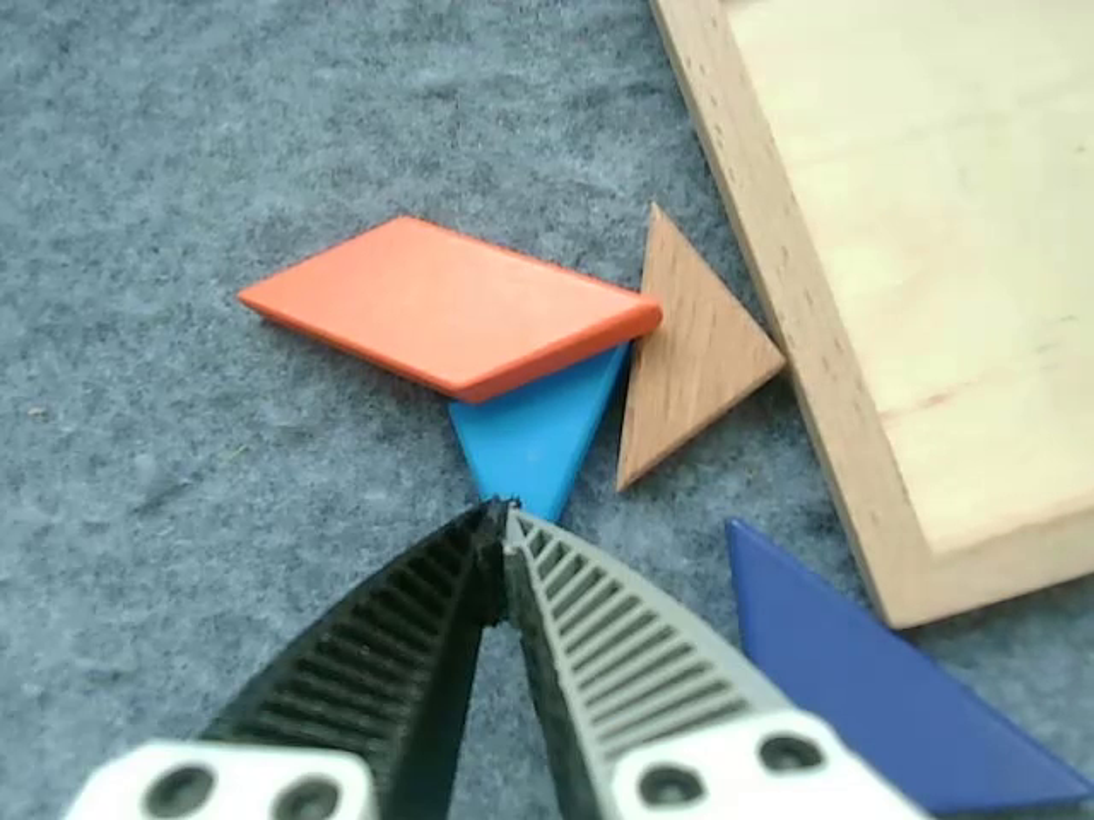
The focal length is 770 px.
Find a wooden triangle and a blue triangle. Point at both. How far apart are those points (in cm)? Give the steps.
Wooden triangle: pixel (708, 354), depth ≈ 12.0 cm
Blue triangle: pixel (944, 747), depth ≈ 10.8 cm
Gap across the image ≈ 6.3 cm
Depth gap = 12.0 - 10.8 = 1.2 cm
Total distance = sqrt(gap across the image^2 + depth gap^2) = sqrt(6.3^2 + 1.2^2) = 6.4 cm
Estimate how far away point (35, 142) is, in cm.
15.2
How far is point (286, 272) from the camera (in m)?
0.133
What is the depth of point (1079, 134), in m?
0.120
